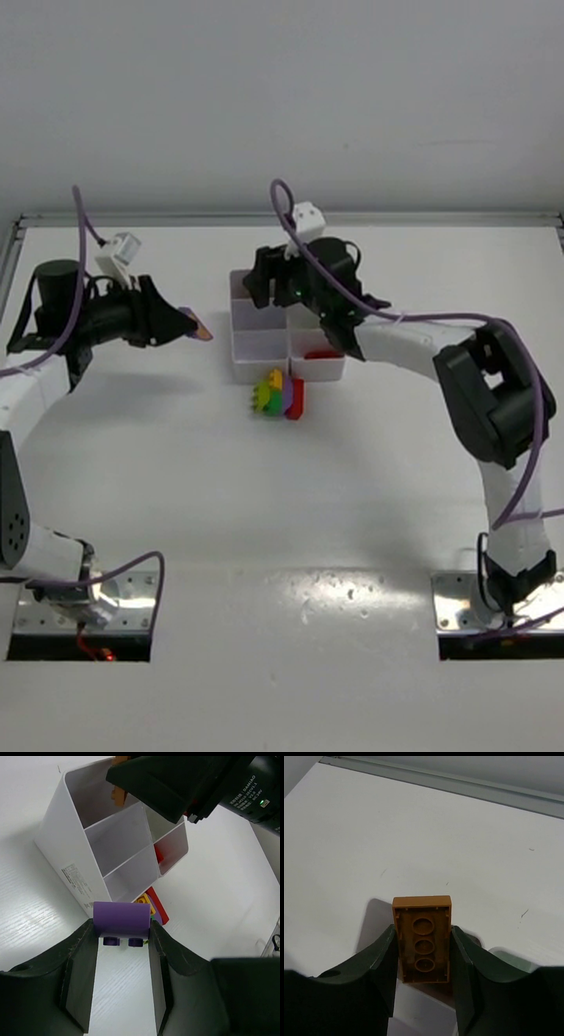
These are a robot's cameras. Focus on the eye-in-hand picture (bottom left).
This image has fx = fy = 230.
The white tray at (61, 843) has a depth from the camera of 257 millimeters.
The scene depth at the purple brick at (121, 918) is 128 millimeters.
Along the camera's viewing axis, the point at (97, 839) is 344 millimeters out.
For the point at (50, 780) versus the point at (84, 1027), closer to the camera is the point at (84, 1027).
From the viewpoint of this photo, the point at (257, 811) is 219 millimeters away.
Relative to the camera, the point at (132, 827) sits at a depth of 301 millimeters.
Between the point at (89, 769) and the point at (132, 941), the one that lies farther from the camera is the point at (89, 769).
